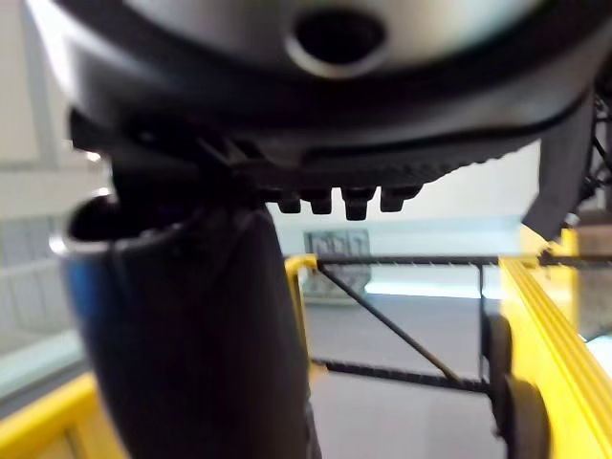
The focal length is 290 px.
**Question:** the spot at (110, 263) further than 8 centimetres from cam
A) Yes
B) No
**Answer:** B

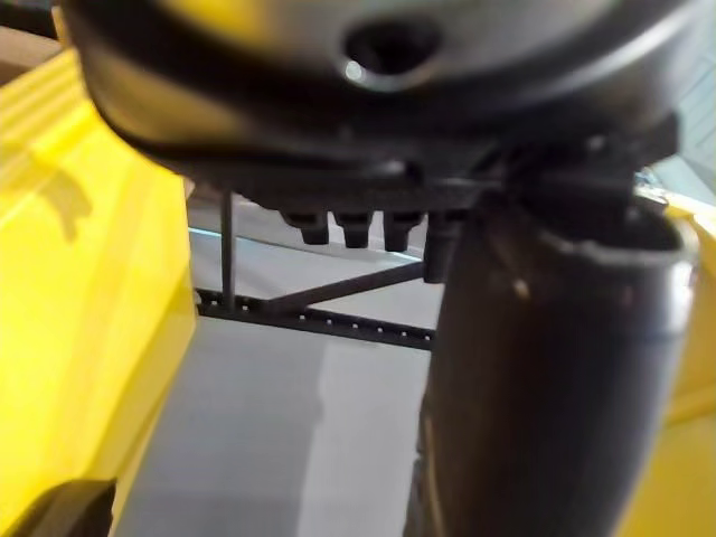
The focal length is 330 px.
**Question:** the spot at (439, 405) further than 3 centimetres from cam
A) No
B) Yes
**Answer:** B

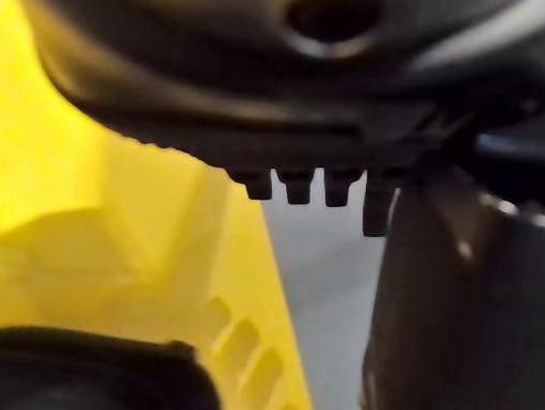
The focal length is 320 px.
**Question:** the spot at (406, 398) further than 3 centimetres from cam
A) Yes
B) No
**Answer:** A

